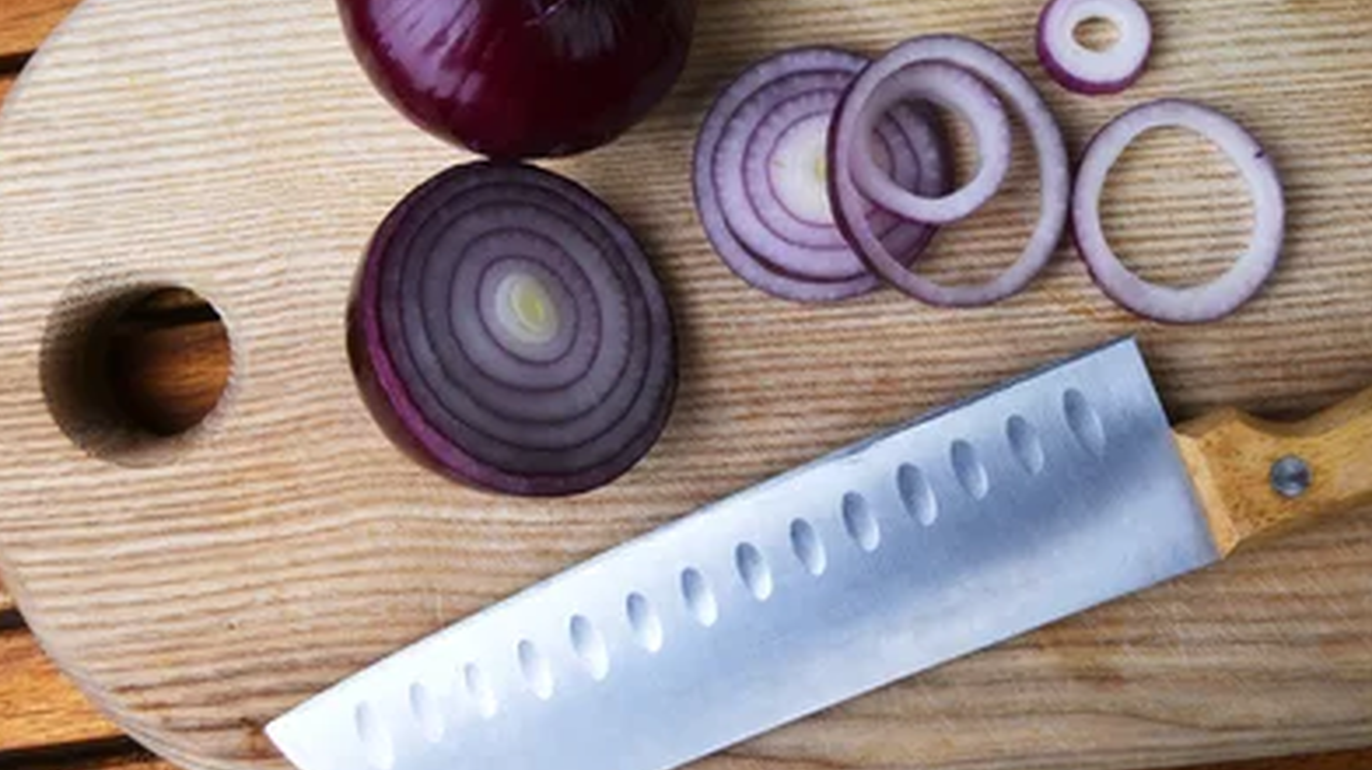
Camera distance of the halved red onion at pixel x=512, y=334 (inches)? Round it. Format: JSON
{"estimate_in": 17}
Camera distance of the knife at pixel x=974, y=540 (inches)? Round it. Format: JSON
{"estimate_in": 17}
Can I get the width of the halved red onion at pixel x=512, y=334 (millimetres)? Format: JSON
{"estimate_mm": 66}
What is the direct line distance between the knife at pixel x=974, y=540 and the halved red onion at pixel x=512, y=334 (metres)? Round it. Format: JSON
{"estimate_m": 0.09}
